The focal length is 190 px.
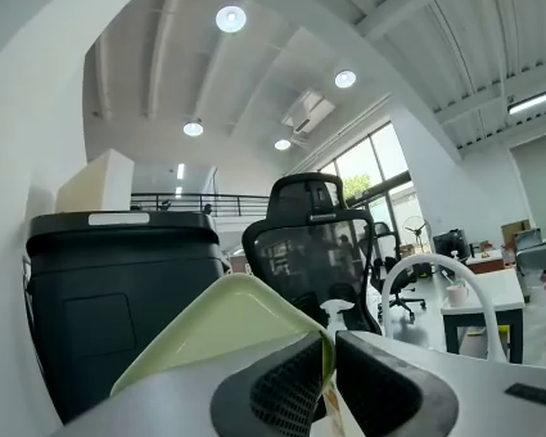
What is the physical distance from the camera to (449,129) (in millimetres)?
2415

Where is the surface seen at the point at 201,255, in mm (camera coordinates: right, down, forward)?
(-198, 96, 534)

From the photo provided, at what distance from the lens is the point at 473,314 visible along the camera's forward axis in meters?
0.527

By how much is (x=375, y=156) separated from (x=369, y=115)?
4.139ft

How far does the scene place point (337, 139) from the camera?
19.686ft

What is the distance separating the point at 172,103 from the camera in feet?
17.468

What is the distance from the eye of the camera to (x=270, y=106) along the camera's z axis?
5.691 metres

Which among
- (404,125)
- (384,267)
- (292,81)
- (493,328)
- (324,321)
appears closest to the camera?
(493,328)

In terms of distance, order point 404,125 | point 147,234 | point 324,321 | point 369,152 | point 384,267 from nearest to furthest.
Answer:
point 147,234 < point 324,321 < point 384,267 < point 404,125 < point 369,152

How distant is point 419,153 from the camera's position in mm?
3853

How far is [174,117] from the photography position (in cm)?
557.7

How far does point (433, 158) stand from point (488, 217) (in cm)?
190.4

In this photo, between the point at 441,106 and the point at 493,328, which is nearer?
the point at 493,328

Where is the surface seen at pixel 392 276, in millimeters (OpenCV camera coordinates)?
(209, 104, 291)

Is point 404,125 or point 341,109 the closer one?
point 404,125

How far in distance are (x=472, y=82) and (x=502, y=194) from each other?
2648 mm

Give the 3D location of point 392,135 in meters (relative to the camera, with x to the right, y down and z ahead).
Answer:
(3.342, -2.558, 4.819)

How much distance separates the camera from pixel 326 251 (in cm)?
68.6

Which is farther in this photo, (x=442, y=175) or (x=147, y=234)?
(x=442, y=175)

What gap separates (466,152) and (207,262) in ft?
17.228

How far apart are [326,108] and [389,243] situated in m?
5.043

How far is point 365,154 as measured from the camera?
18.724ft

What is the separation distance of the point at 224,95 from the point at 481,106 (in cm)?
594.5
